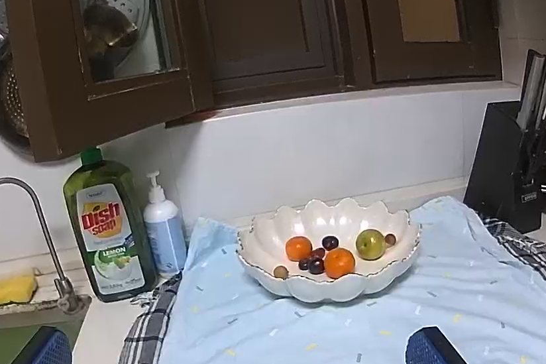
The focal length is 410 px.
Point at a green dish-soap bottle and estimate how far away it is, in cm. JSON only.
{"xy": [97, 191], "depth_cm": 58.3}
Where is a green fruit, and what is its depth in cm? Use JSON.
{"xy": [370, 245], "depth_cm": 61.2}
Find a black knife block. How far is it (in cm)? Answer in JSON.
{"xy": [502, 185], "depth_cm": 62.3}
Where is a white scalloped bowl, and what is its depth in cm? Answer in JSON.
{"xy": [263, 242], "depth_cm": 68.1}
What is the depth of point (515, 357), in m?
0.361
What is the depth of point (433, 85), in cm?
75.1
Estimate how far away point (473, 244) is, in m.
0.616
